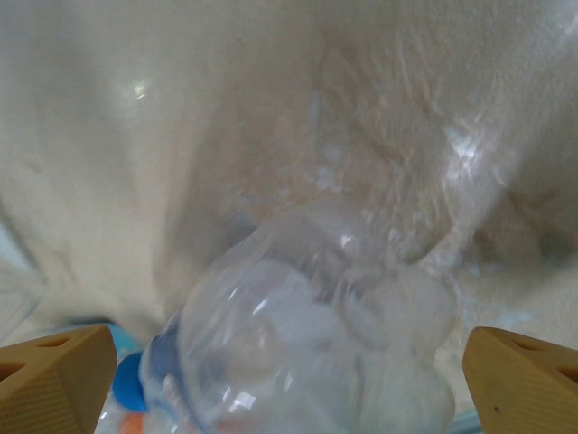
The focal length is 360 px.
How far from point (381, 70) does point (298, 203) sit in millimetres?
44

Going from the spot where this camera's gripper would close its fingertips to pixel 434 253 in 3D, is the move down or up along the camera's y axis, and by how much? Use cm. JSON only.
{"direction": "up", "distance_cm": 2.3}

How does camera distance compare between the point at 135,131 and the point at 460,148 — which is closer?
the point at 460,148

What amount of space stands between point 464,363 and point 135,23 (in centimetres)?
11.7

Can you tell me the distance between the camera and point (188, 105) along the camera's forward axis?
0.301 ft

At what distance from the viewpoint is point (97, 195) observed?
0.134 meters

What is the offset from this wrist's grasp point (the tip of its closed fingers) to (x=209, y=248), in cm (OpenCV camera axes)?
(-3.0, -2.1, 4.0)

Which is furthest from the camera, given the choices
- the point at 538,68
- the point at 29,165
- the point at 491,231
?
the point at 29,165

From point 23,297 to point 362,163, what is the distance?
0.905 ft

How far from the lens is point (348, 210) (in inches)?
3.91

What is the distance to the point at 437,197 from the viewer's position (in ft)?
0.287

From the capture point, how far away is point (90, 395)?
85mm

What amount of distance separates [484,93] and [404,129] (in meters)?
0.017

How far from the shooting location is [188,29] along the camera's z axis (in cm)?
7.8

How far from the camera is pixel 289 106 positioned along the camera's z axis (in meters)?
0.083

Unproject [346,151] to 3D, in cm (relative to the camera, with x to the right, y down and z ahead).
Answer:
(1.4, -1.5, 8.7)

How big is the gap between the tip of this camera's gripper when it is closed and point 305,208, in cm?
3.7

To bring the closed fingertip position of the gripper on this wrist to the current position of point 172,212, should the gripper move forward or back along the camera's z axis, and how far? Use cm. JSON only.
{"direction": "forward", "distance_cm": 3.2}

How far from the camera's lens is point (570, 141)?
0.226ft

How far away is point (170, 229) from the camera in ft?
0.439

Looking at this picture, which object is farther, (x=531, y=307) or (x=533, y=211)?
(x=531, y=307)

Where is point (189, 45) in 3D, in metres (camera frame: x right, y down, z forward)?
(-0.022, -0.038, 0.080)

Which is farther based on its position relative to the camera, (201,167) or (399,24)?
(201,167)

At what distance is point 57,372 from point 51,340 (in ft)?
0.038

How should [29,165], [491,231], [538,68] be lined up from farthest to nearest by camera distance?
1. [29,165]
2. [491,231]
3. [538,68]

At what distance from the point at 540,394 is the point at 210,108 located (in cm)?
9.4

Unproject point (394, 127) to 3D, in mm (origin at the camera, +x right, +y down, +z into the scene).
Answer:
(24, -19, 78)
